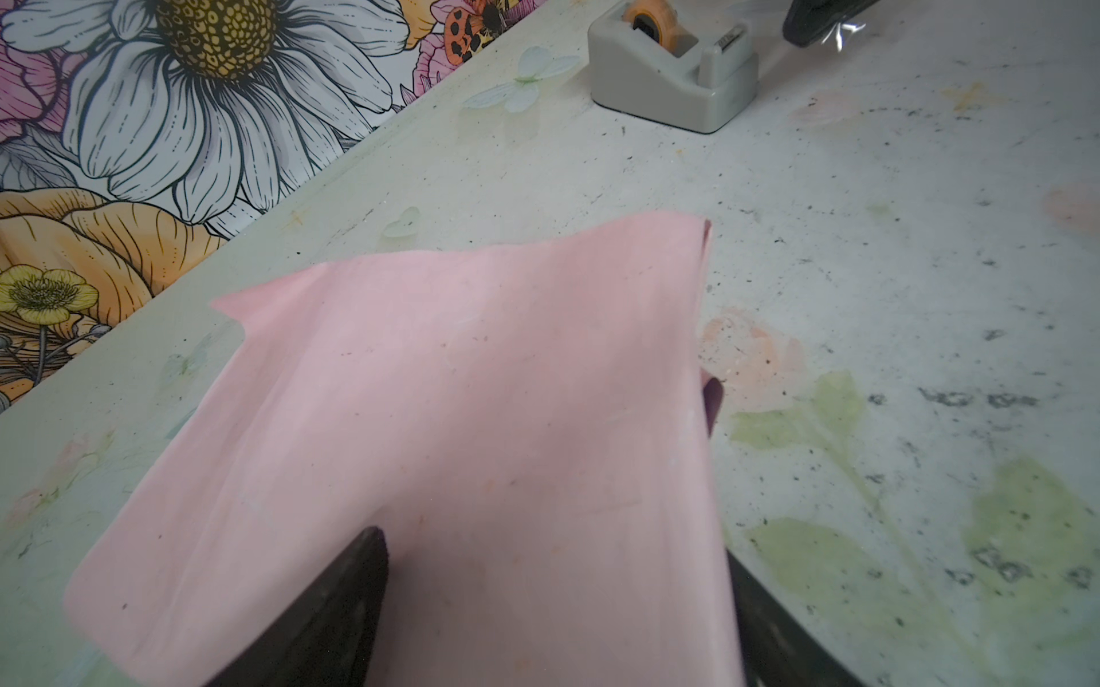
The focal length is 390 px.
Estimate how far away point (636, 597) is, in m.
0.071
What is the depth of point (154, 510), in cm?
13.5
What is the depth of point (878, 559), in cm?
12.8
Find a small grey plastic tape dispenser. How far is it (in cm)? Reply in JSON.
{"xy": [674, 70], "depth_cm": 25.3}
